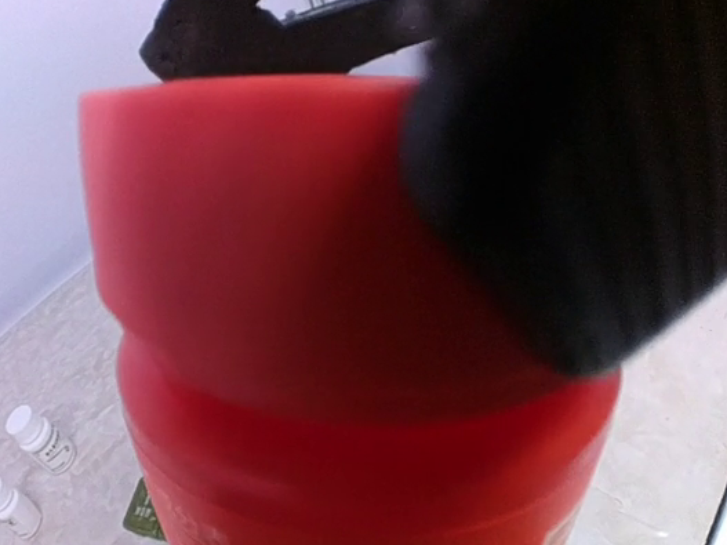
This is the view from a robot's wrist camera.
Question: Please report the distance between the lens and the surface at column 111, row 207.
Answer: 4.5 cm.

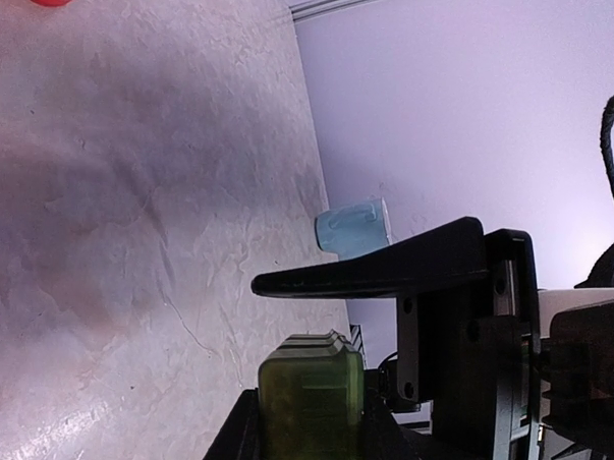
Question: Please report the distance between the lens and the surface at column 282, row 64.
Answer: 55.6 cm.

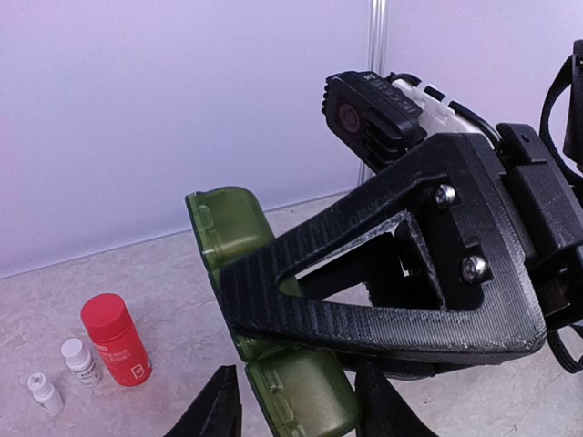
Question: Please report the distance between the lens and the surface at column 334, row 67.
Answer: 68.2 cm.

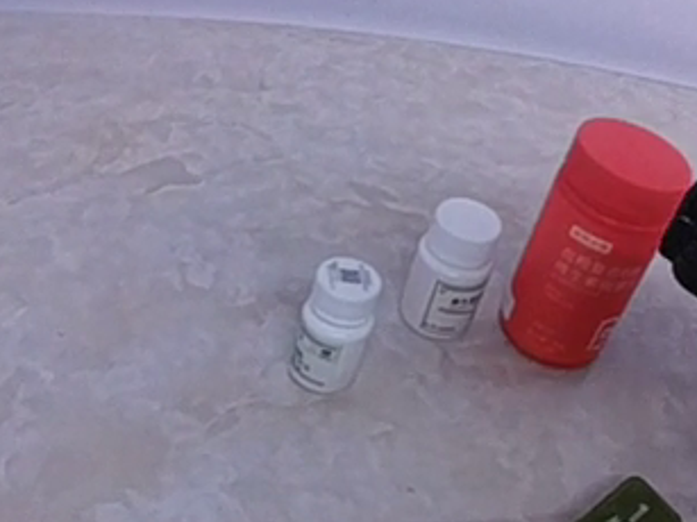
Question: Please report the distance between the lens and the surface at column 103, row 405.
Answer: 30.2 cm.

